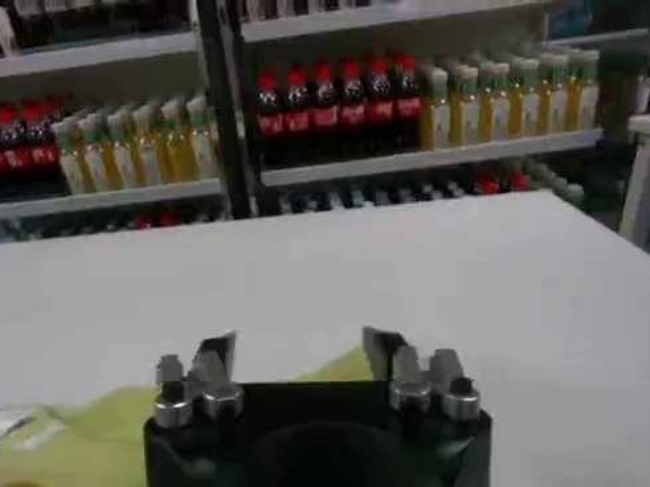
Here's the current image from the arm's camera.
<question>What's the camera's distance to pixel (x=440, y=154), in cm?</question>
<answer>roughly 115.4 centimetres</answer>
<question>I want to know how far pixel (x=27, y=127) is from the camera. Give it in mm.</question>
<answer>roughly 1095 millimetres</answer>
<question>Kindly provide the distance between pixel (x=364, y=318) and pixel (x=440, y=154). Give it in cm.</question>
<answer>roughly 83.7 centimetres</answer>
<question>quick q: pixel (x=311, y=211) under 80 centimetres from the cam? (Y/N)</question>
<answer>N</answer>
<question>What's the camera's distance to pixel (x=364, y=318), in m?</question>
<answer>roughly 0.416 metres</answer>
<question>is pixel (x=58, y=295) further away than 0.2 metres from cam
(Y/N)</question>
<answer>Y</answer>
